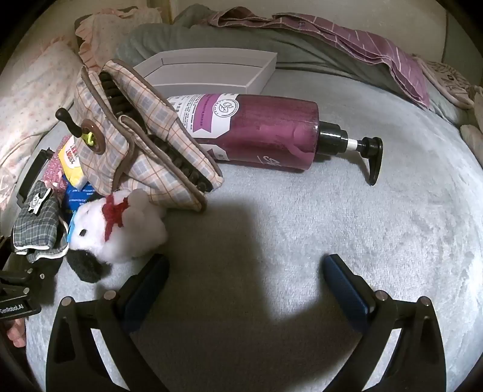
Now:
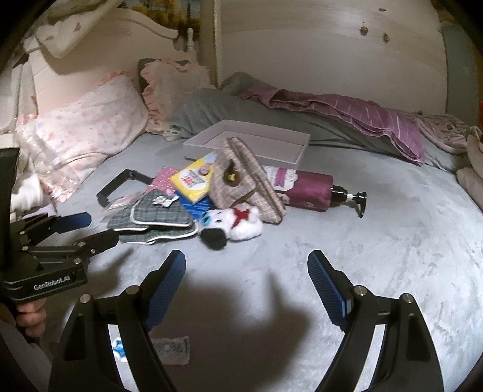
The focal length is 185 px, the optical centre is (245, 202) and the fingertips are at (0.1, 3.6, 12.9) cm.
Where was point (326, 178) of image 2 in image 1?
[303, 106]
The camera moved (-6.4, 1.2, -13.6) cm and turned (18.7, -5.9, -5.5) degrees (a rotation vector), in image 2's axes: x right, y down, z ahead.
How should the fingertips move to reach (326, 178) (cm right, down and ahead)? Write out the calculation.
In image 1: (303, 106)
Lens distortion: too large to triangulate
Estimated depth ≈ 25.2 cm
Right of the camera ≈ 11.8 cm
Down from the camera ≈ -3.5 cm
From the fingertips = (right, down, depth) − fingertips = (11.8, -3.5, 25.2) − (0.1, 3.6, 12.9) = (11.7, -7.1, 12.3) cm
Would closing now pinch that exact spot? no
